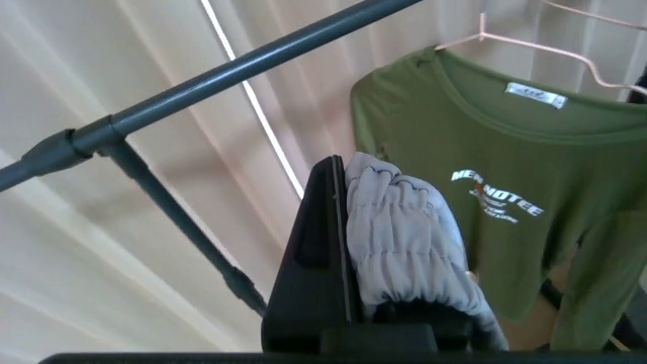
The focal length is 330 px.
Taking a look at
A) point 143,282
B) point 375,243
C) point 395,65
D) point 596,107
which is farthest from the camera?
point 143,282

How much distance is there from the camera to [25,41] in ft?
1.492

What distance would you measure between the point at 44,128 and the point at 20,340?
2.140 feet

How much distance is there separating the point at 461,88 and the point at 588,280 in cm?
36.7

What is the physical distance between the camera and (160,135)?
0.609 metres

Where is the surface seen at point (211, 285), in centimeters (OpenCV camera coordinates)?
(-29.7, 29.1, 93.5)

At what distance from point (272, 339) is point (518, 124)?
17.75 inches

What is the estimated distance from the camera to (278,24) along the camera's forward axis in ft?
1.895

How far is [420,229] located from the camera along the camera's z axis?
8.6 cm

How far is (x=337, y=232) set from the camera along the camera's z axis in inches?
3.63

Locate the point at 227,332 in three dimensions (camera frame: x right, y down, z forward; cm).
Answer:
(-28.6, 48.2, 106.5)

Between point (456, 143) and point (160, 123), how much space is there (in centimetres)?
50.7

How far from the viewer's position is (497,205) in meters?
0.527

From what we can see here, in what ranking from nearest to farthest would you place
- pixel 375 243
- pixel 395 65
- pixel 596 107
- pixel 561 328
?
pixel 375 243, pixel 596 107, pixel 395 65, pixel 561 328

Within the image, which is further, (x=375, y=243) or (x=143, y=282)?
(x=143, y=282)

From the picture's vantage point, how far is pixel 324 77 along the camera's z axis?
646mm

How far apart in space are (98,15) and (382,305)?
23.67 inches

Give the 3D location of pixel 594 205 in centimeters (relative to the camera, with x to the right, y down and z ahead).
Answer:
(36.2, 3.0, 42.4)

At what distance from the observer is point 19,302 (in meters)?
0.759

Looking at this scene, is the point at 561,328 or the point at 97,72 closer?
the point at 97,72

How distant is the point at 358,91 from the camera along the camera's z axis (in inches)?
21.69

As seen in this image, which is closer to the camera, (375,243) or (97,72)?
(375,243)

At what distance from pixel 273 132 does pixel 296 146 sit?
2.12 inches
